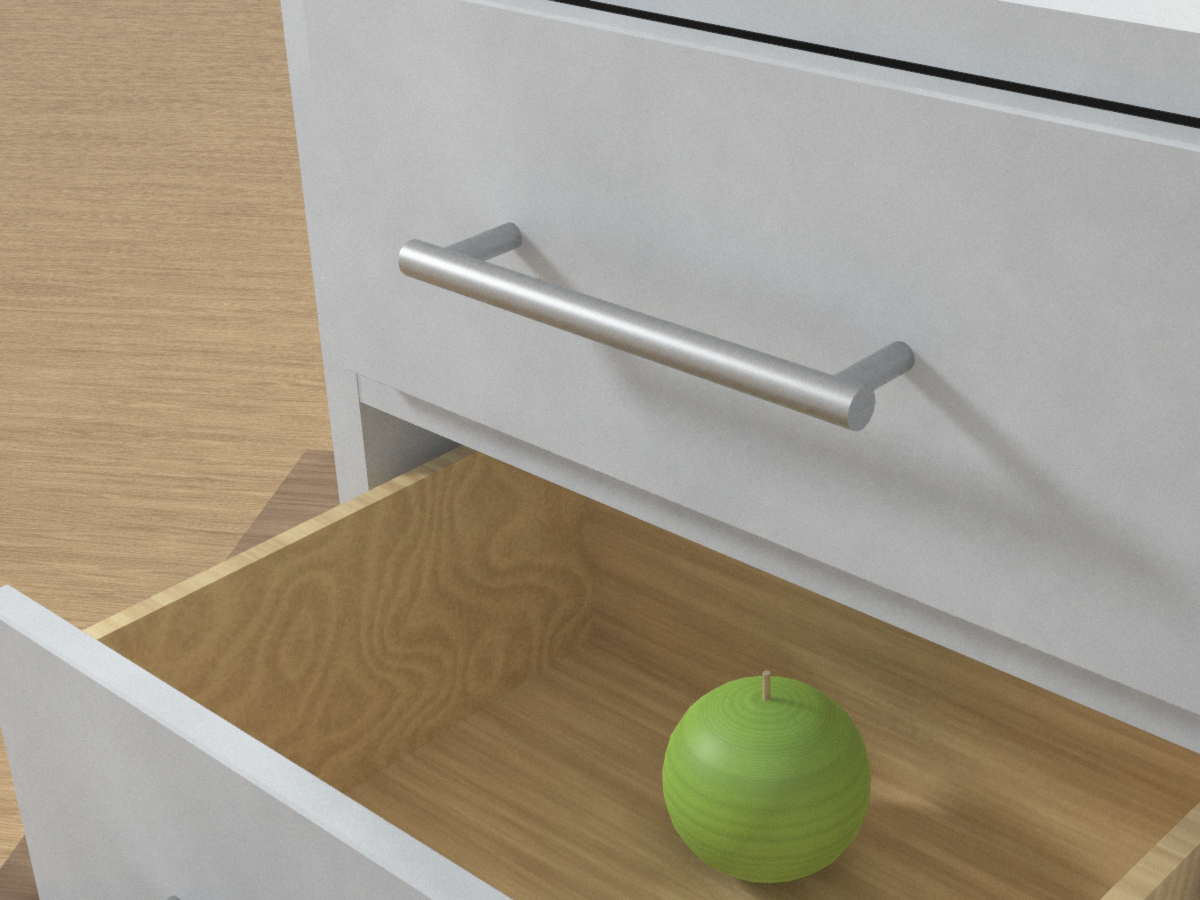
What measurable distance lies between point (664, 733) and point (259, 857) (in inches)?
9.85

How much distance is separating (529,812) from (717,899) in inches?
3.17

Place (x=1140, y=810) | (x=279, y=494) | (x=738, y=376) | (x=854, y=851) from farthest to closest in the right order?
1. (x=279, y=494)
2. (x=854, y=851)
3. (x=1140, y=810)
4. (x=738, y=376)

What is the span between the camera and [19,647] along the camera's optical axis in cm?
54.5

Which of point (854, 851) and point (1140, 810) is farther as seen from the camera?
point (854, 851)

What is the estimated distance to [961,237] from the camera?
0.442 meters

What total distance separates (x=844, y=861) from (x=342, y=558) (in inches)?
7.84

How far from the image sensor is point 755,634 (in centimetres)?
69.9

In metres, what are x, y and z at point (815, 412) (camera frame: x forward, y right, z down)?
(0.446, 0.051, -0.009)

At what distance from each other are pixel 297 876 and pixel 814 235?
20.6 centimetres

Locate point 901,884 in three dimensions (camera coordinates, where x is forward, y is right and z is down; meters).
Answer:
(0.629, 0.100, 0.144)

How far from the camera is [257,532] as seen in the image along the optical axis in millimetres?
903

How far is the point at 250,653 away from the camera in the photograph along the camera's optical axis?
63.1 centimetres

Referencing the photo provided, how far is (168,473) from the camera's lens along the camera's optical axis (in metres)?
2.785

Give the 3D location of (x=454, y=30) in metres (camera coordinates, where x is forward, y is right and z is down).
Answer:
(0.538, -0.041, -0.119)

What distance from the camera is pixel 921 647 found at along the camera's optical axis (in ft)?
2.108

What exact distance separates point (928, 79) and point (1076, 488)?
0.102 metres

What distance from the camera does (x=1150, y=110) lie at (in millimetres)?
672

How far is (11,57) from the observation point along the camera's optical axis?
16.077ft

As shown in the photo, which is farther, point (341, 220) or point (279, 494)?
point (279, 494)

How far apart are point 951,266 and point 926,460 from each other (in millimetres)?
53

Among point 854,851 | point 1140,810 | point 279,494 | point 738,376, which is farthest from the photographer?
point 279,494
